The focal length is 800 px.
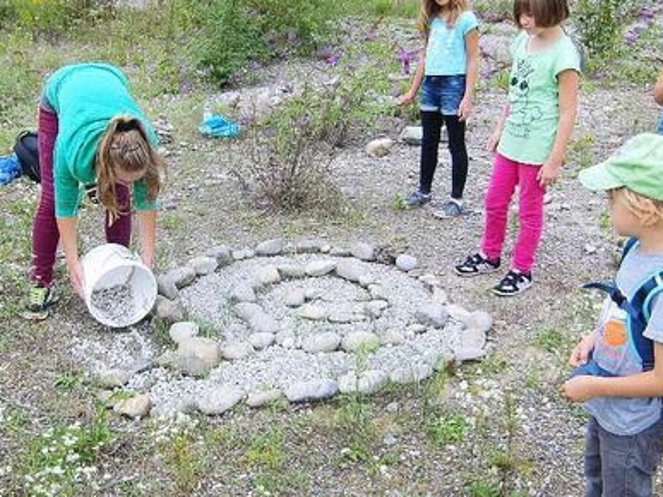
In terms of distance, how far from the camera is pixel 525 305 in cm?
430

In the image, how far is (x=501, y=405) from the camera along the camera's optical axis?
11.6 ft

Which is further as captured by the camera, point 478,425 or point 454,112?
point 454,112

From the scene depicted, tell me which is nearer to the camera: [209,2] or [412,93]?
[412,93]

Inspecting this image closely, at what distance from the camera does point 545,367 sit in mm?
3778

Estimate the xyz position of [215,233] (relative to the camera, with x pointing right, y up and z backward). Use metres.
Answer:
(-0.74, 0.09, -5.02)

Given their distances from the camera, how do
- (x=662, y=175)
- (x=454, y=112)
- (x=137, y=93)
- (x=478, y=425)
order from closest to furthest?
(x=662, y=175), (x=478, y=425), (x=454, y=112), (x=137, y=93)

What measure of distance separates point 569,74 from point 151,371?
2487mm

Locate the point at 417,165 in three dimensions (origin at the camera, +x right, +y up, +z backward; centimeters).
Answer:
(64, 63, -616)

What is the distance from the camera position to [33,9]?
31.3ft

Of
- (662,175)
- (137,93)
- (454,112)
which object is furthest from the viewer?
(137,93)

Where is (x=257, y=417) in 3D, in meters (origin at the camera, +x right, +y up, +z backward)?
(-0.32, -0.73, -3.45)

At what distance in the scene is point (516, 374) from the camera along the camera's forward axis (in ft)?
12.3

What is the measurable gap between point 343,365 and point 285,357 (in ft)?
0.93

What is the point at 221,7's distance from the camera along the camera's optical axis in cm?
743

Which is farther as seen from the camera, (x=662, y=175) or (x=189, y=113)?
(x=189, y=113)

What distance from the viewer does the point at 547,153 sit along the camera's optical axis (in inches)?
165

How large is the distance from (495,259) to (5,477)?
2.86 meters

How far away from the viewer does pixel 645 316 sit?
7.38ft

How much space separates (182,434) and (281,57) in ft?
19.2

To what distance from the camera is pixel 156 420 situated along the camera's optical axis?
3.32 meters

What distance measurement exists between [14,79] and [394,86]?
3.62 metres

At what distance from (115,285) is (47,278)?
37 centimetres
